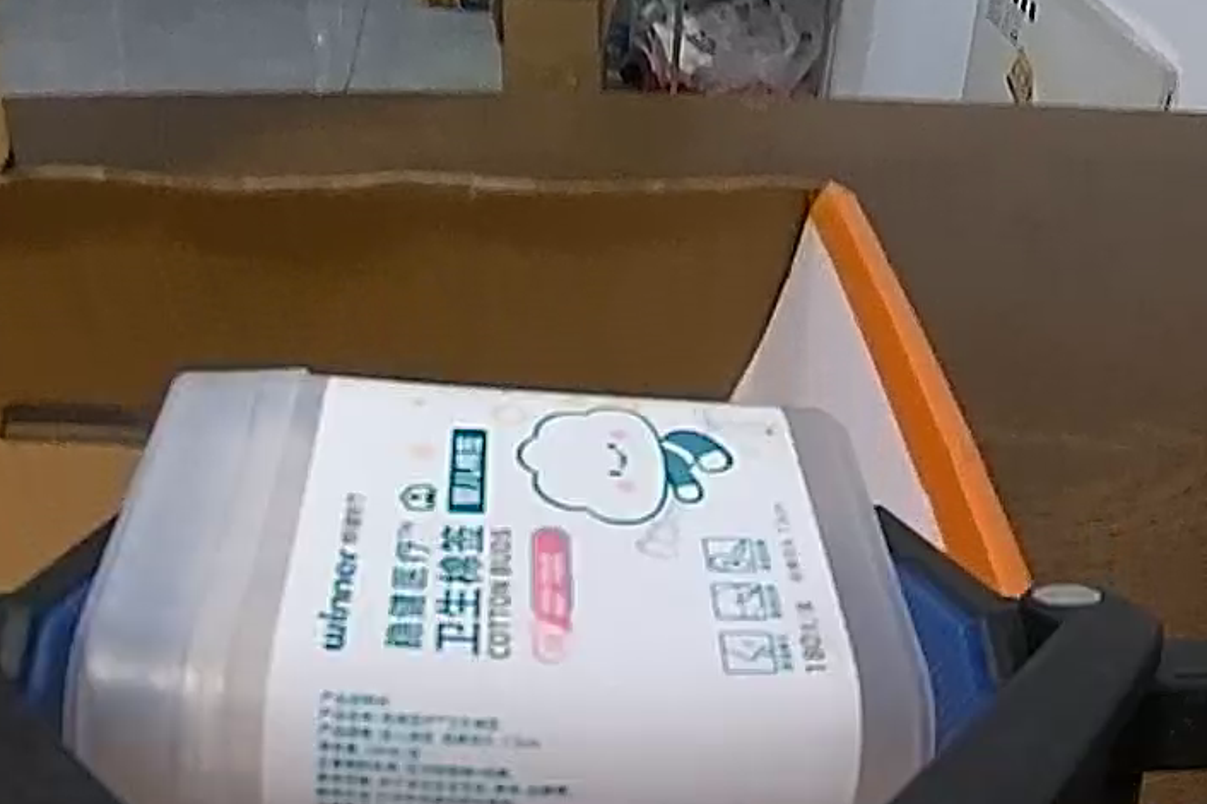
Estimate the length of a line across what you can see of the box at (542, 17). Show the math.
Actual size ≈ 18.5 cm
Opposite edges: (494, 17), (611, 17)
Size in pixels = 611 − 494 = 117 px
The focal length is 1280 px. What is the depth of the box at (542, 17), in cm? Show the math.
Distance from the camera = focal length × actual size / size in pixels = 1280 × 18.5 / 117 = 202.4 cm
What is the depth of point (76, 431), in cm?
29.3
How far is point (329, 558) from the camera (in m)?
0.110
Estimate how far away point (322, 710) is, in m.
0.097
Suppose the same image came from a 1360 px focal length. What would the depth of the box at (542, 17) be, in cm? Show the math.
Distance from the camera = focal length × actual size / size in pixels = 1360 × 18.5 / 117 = 215.0 cm
